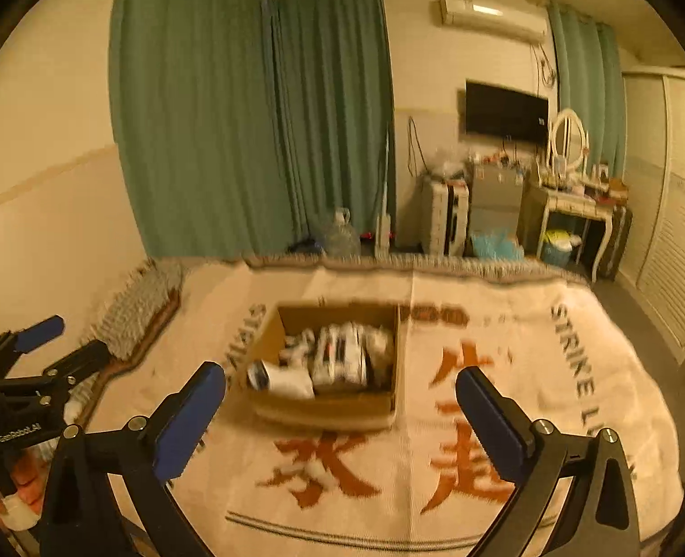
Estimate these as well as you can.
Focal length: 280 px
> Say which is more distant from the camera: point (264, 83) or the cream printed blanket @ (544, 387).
point (264, 83)
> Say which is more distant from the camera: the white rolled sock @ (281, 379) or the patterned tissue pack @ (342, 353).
patterned tissue pack
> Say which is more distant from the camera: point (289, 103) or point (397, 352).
point (289, 103)
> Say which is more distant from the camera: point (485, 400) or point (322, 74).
point (322, 74)
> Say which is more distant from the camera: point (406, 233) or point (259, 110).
point (406, 233)
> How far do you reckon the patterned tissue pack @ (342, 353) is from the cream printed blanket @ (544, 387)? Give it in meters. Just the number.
0.372
